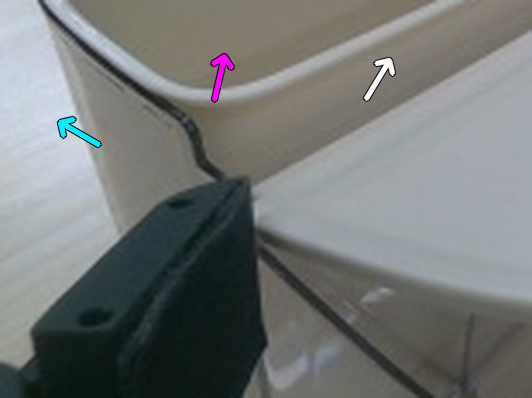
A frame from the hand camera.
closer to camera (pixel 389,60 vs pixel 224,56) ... pixel 389,60
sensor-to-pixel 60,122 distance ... 35.1 cm
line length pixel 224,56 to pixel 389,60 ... 8.5 cm
